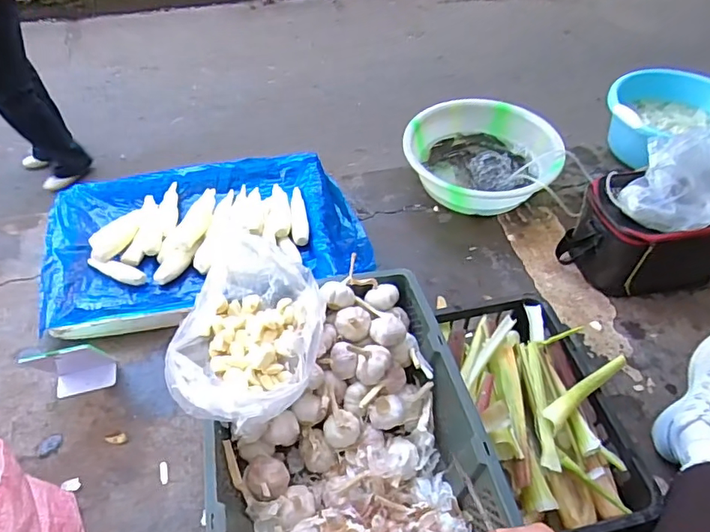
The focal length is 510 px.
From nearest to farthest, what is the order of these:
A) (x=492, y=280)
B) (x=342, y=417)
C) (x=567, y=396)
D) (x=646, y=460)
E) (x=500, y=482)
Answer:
(x=500, y=482) < (x=342, y=417) < (x=567, y=396) < (x=646, y=460) < (x=492, y=280)

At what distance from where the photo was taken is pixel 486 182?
1.320 meters

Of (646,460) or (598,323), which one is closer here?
(646,460)

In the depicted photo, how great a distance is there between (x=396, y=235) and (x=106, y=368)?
0.718 meters

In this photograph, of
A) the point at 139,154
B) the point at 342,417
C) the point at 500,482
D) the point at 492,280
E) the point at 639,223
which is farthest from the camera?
the point at 139,154

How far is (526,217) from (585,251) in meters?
0.211

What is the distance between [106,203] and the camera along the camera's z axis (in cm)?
126.9

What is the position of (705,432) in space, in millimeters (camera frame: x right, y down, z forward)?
(533, 254, 786)

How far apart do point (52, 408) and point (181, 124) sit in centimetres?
199.1

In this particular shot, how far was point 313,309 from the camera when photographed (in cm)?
71.9

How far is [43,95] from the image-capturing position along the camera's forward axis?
2.218 metres

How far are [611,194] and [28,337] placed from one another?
4.162 feet

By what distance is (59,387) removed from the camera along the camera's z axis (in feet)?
3.271

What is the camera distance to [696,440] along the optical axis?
0.789m

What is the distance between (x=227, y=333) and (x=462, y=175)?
2.709 ft

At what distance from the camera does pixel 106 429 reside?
93.9cm

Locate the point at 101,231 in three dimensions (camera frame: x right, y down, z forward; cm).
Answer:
(-58.2, -7.8, 116.9)

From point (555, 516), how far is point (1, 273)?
1.265m

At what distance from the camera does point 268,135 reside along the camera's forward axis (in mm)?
2613

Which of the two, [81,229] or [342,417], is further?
[81,229]

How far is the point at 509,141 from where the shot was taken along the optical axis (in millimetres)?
1421

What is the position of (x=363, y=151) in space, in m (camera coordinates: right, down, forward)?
(0.044, -0.567, 2.537)
